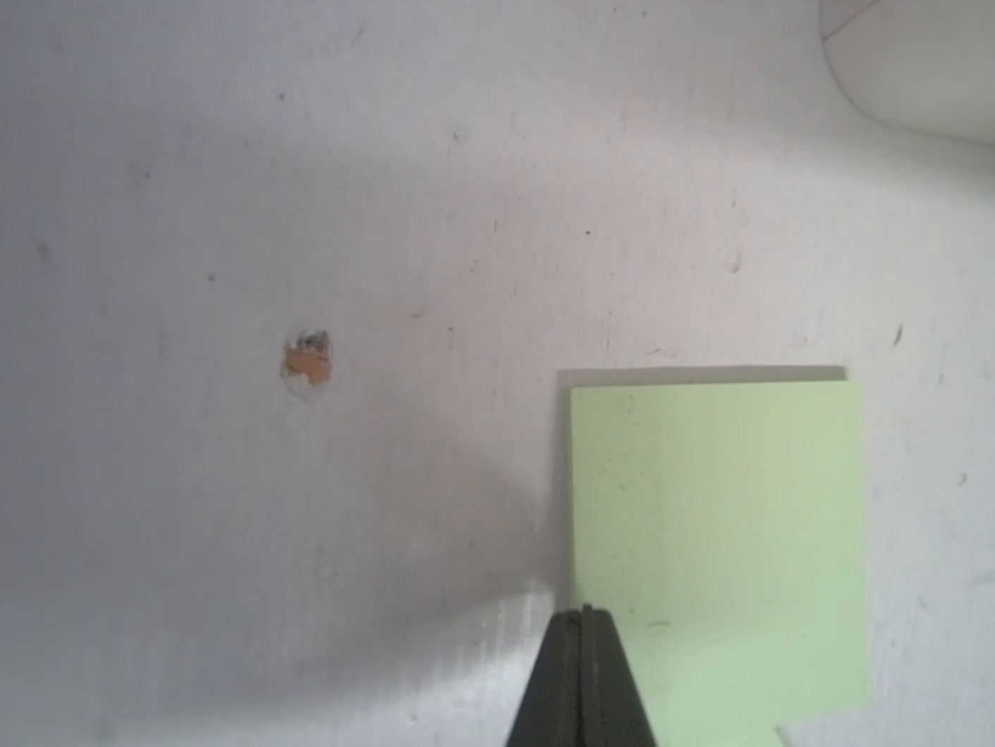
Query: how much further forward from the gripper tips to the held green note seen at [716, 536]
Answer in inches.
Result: 0.8 in ahead.
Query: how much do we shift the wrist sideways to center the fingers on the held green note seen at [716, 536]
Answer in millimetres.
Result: Around 38 mm to the right.
